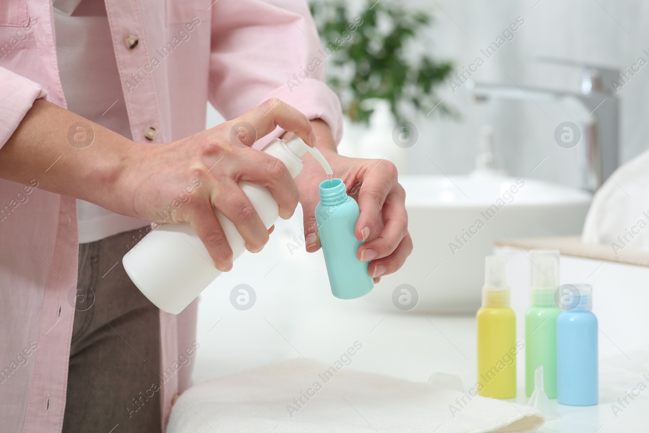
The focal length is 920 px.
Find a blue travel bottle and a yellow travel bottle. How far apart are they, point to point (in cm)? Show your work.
Blue travel bottle: at (576, 347), depth ~ 80.0 cm
Yellow travel bottle: at (496, 334), depth ~ 83.7 cm
Difference across the image ~ 6.3 cm
Depth difference = 83.7 - 80.0 = 3.7 cm
Total distance = sqrt(difference across the image**2 + depth difference**2) = sqrt(6.3**2 + 3.7**2) = 7.3 cm
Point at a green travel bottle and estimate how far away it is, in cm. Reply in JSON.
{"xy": [542, 322], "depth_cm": 83.0}
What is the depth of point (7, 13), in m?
0.748
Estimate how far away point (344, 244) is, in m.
0.738
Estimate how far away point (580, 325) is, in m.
0.797
